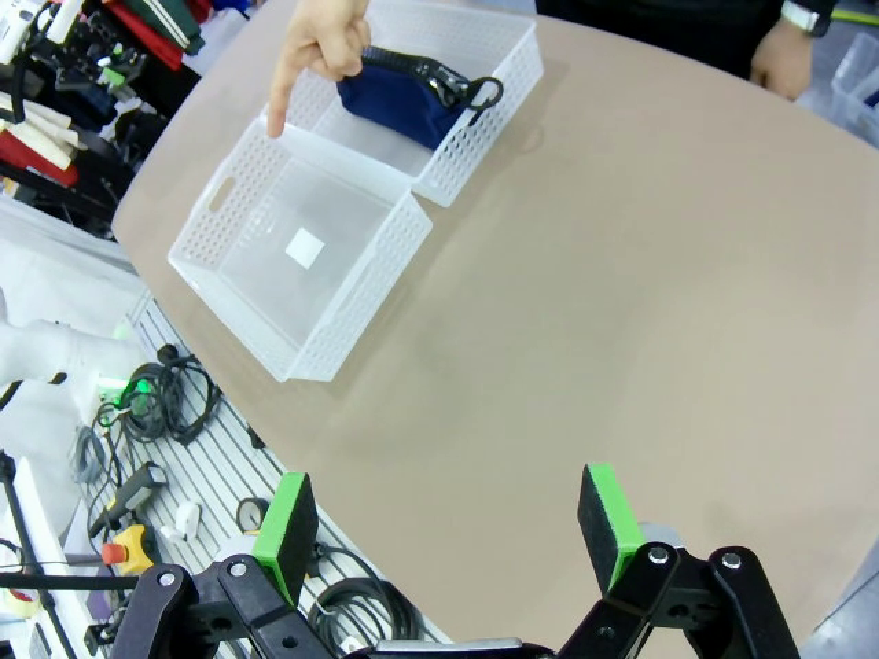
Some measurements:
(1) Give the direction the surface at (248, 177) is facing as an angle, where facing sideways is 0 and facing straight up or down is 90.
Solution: 11 deg
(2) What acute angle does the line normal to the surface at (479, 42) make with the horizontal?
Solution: 10 deg
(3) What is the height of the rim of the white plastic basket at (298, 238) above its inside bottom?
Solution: 0.07 metres
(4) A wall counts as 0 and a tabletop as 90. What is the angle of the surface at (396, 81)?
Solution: 11 deg
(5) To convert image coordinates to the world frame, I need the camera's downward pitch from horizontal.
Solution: 61 deg
